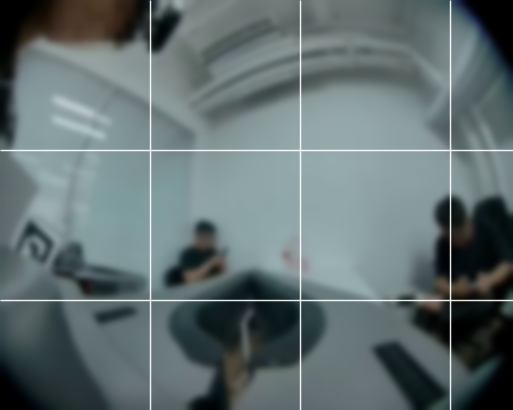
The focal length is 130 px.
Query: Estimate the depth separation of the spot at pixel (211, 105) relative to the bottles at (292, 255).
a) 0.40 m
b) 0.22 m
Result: a
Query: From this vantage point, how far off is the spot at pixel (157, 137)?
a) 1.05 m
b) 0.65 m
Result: a
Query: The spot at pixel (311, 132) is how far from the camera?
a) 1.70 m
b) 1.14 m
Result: b
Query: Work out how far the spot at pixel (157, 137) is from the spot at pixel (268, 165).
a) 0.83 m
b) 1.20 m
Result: b
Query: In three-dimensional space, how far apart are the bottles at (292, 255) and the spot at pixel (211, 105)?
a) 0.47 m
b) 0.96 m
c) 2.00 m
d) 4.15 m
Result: c
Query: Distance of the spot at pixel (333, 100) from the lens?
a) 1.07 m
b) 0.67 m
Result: a
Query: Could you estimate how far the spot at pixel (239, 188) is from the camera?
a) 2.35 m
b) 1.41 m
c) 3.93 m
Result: b
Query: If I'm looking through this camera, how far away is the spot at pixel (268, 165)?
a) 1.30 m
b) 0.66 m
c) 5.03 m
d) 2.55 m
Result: a
